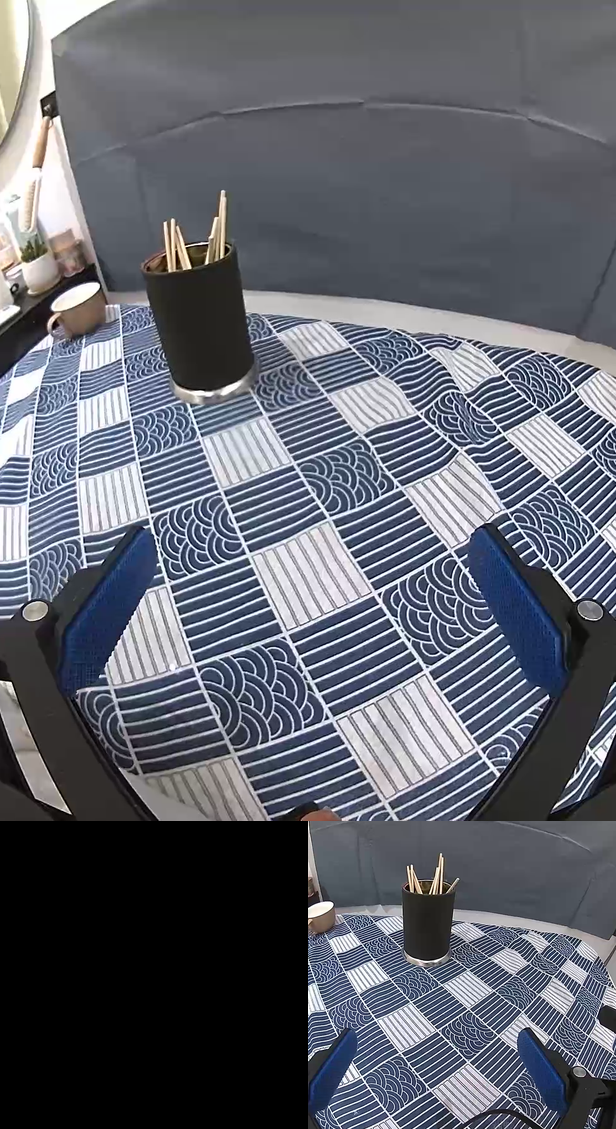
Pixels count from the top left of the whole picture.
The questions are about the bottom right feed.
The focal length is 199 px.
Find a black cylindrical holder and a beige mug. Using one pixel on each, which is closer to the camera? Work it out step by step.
Black cylindrical holder: pixel (427, 925), depth ≈ 37.4 cm
Beige mug: pixel (319, 921), depth ≈ 47.7 cm
Comparison: 37.4 < 47.7
Closer to the camera: black cylindrical holder
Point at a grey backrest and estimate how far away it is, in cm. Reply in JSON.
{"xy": [476, 860], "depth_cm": 50.1}
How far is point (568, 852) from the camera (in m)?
0.420
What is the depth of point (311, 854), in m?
0.495
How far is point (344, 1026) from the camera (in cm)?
31.7
